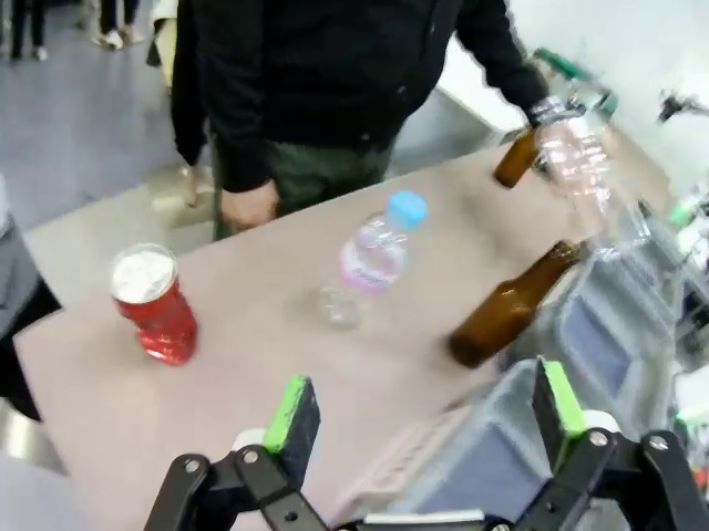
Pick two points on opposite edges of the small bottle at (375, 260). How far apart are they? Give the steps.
Actual span ≈ 5.5 cm
Edges: (350, 240), (397, 278)
Span in the image = √((397 - 350)² + (278 - 240)²) = 60 px
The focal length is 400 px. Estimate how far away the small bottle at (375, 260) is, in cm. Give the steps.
Distance = focal length · actual span / span in the image = 400 · 5.5 / 60 = 36.7 cm
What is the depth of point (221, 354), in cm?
36.7
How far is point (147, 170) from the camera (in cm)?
164.8
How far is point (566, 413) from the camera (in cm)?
9.5
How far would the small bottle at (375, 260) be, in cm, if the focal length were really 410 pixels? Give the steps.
Distance = focal length · actual span / span in the image = 410 · 5.5 / 60 = 37.6 cm
